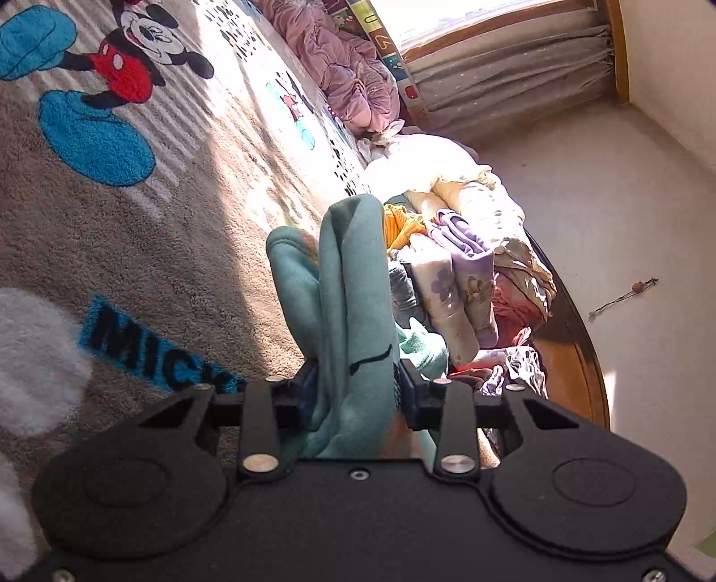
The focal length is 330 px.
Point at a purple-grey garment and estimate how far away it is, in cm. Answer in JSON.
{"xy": [473, 261], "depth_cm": 51.7}
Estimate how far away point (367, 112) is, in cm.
129.5
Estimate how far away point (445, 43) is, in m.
1.411
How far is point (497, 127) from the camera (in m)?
1.785
